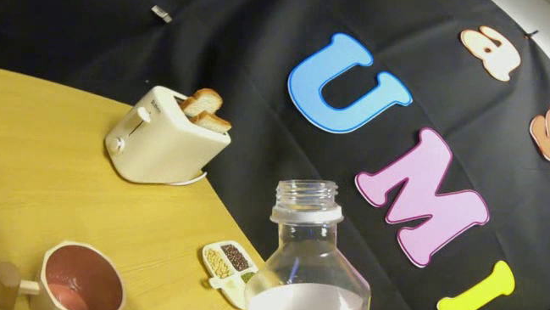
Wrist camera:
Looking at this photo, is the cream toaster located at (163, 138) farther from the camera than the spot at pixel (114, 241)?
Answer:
Yes.
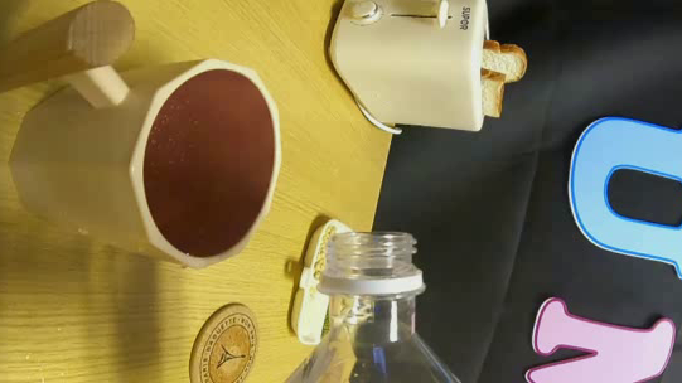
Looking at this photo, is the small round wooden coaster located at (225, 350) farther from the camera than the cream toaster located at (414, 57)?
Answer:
No.
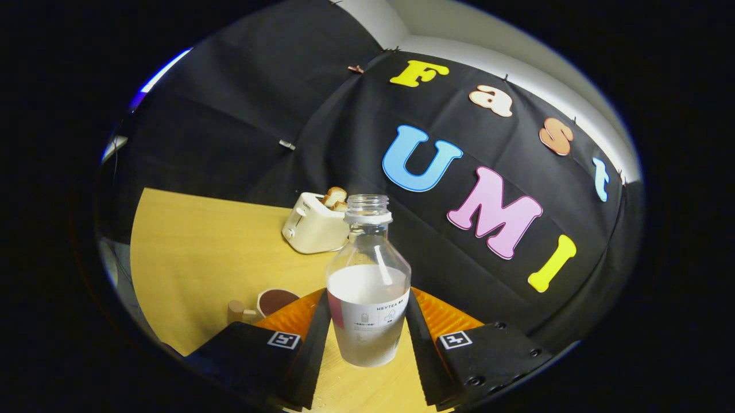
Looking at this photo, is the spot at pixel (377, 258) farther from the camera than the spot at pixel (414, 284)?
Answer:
No.
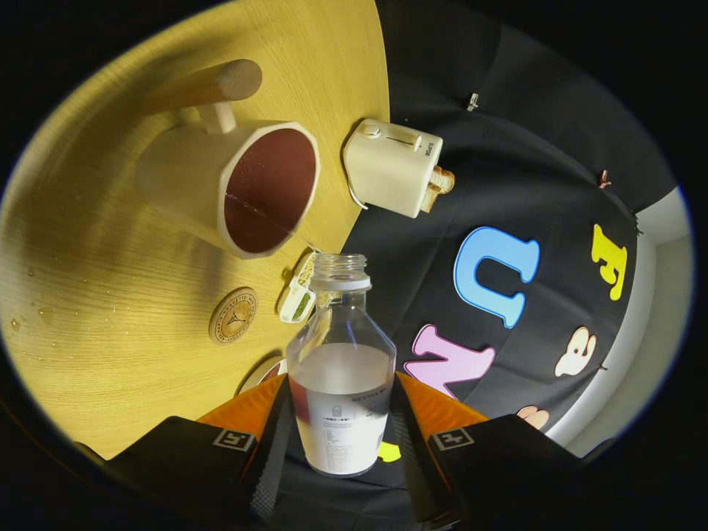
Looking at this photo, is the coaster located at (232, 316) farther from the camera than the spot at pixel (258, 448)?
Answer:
Yes.
